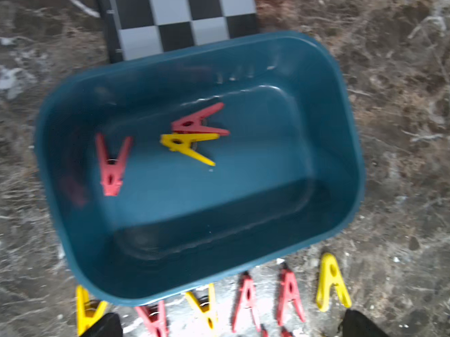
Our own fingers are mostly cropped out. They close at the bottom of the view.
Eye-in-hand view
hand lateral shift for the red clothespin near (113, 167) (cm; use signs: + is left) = 11
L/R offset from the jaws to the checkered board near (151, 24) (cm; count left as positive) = 7
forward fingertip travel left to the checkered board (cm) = 18
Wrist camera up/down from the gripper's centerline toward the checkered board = up
